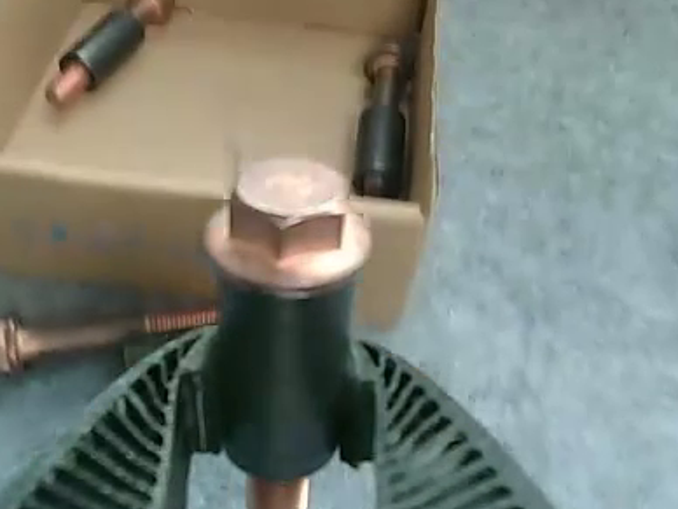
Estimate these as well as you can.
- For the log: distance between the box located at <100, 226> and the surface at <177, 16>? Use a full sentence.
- Going straight from the box located at <100, 226> to the surface at <177, 16> covers 148 millimeters.
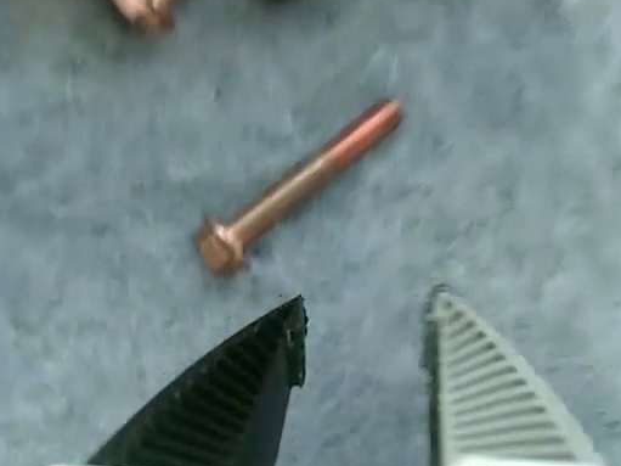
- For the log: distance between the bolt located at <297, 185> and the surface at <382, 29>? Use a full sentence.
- Going straight from the bolt located at <297, 185> to the surface at <382, 29> covers 58 millimeters.
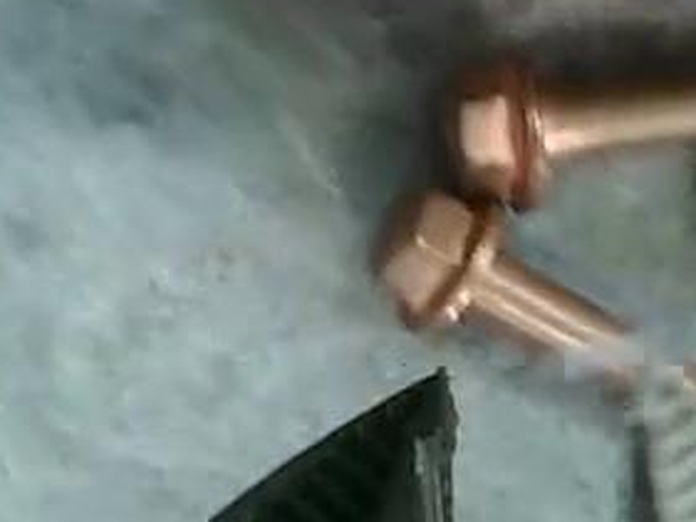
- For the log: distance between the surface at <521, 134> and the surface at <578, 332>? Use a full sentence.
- Going straight from the surface at <521, 134> to the surface at <578, 332> covers 32 millimeters.
